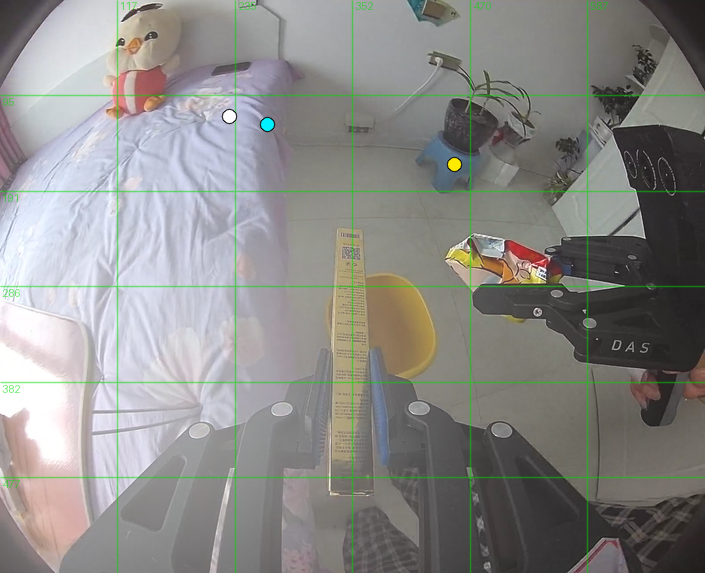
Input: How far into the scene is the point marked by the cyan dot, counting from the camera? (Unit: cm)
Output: 57.7
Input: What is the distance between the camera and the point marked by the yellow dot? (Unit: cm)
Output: 110.4
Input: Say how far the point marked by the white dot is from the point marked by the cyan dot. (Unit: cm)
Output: 13.6
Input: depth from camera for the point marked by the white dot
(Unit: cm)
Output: 58.3
